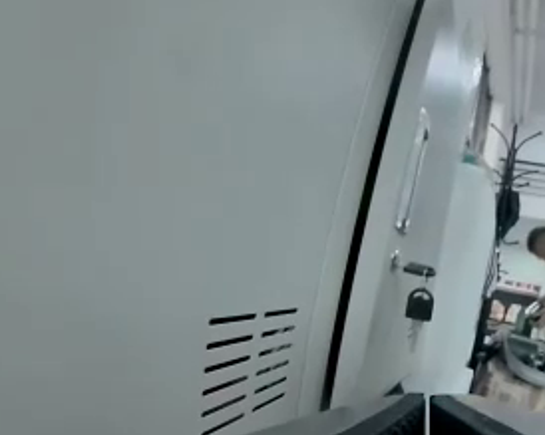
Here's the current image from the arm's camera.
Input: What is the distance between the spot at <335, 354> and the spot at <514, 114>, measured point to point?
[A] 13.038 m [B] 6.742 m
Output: B
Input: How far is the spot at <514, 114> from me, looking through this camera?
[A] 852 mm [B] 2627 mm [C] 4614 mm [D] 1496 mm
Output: C
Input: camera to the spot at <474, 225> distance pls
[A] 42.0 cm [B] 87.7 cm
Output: A
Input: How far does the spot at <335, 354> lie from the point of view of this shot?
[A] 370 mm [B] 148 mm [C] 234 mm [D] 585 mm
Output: C
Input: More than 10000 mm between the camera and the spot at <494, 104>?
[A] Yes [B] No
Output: B
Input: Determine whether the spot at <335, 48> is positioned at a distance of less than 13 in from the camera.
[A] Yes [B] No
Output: A
